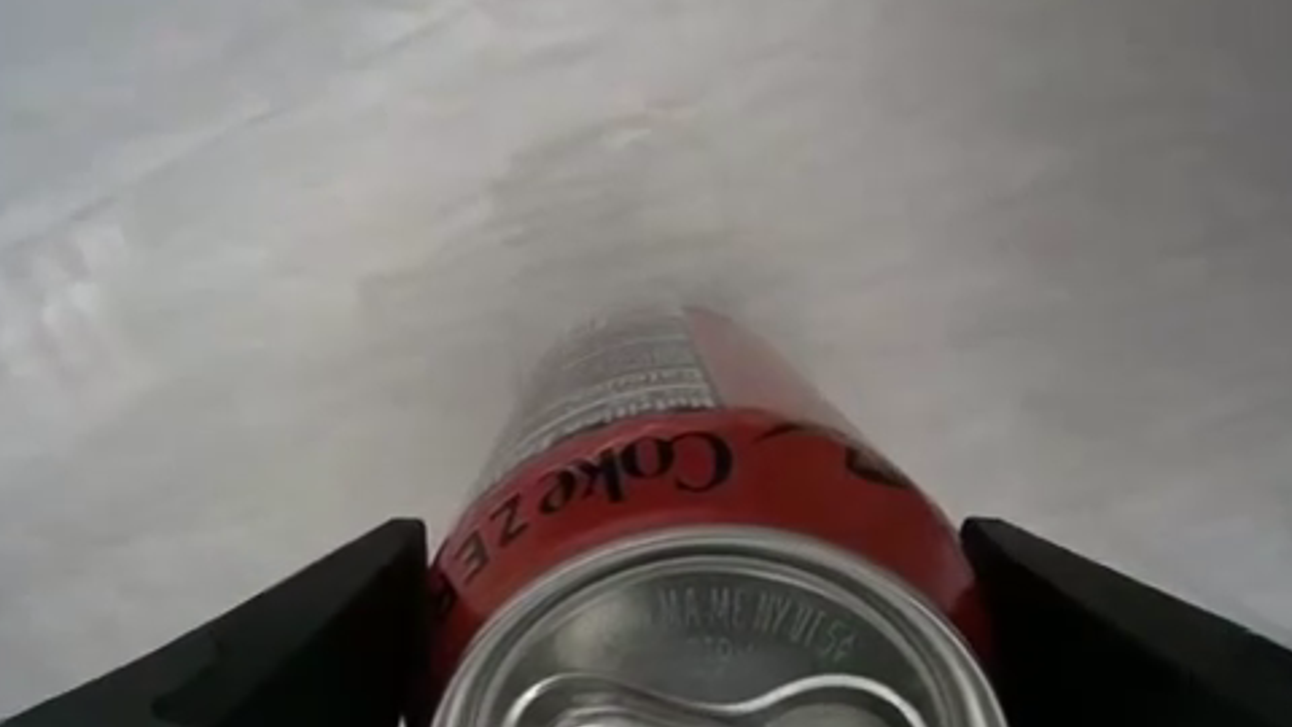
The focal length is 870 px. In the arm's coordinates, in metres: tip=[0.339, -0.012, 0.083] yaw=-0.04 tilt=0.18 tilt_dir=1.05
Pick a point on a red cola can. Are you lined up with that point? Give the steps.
Red cola can: at (706, 717)
Where the gripper would land: (653, 565)
Gap right in the picture ~ -0.001 m
Gap up in the picture ~ -0.002 m
Picture right, in the arm's axes = (cos(yaw), sin(yaw)) = (cos(-0.04), sin(-0.04)) = (0.999, -0.040)
Picture up, in the arm's axes = (-sin(yaw), cos(yaw)) = (0.040, 0.999)
Move = gap right * picture right + gap up * picture up = -0.001 * (0.999, -0.040) + (-0.002) * (0.040, 0.999) = (-0.001, -0.002) m
Target = tip + move = (0.339, -0.012) + (-0.001, -0.002) = (0.338, -0.014) m
Length of the move = sqrt((-0.001)**2 + (-0.002)**2) = 0.002 m
Lined up (within 0.02 m)? 0.002 < 0.02, so yes
